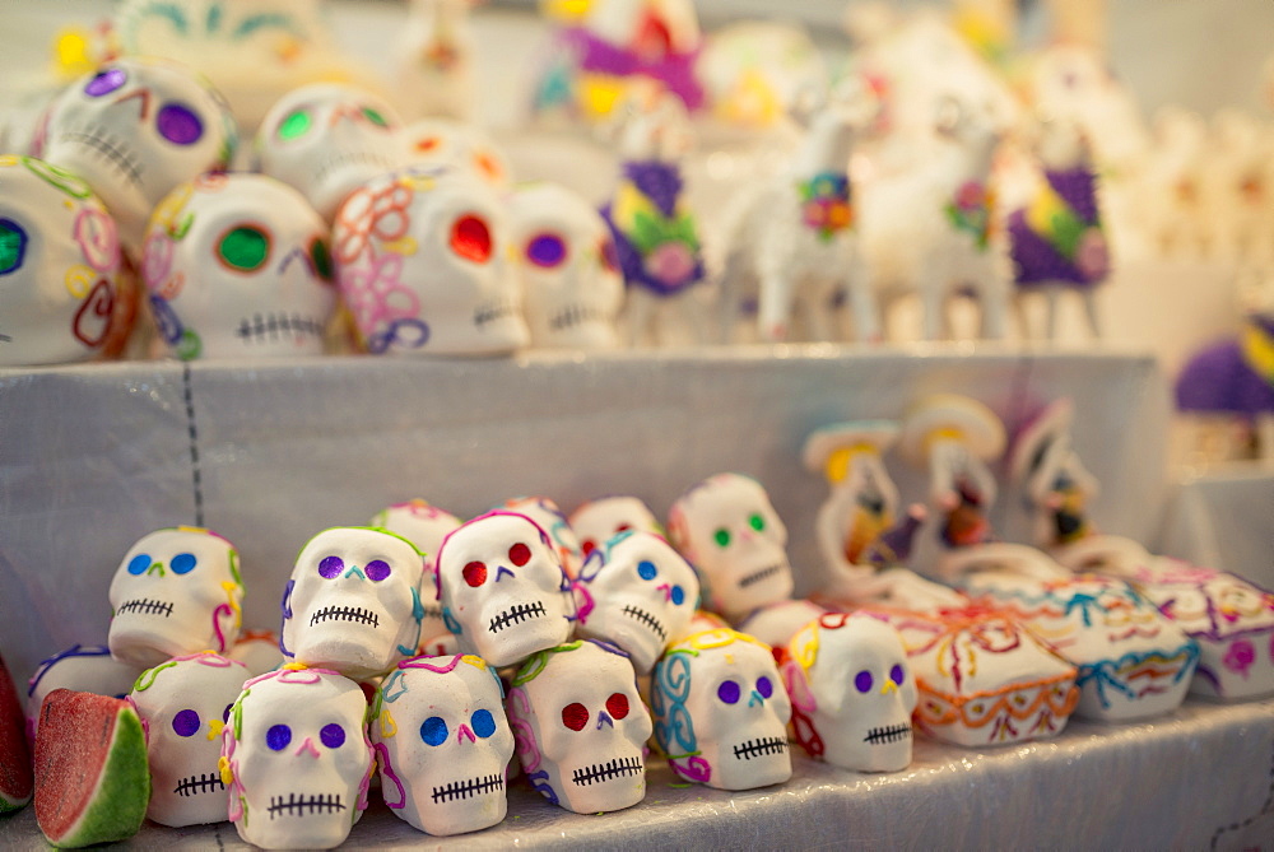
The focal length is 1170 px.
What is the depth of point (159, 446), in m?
0.40
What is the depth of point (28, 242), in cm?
37.6
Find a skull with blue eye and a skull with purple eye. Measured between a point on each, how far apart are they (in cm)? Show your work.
Skull with blue eye: pixel (443, 744), depth ≈ 33.2 cm
Skull with purple eye: pixel (353, 601), depth ≈ 33.3 cm
Offset across the image ≈ 4.8 cm
Depth offset = 33.3 - 33.2 = 0.1 cm
Total distance = √(offset across the image² + depth offset²) = √(4.8² + 0.1²) = 4.8 cm
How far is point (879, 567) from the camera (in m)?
0.49
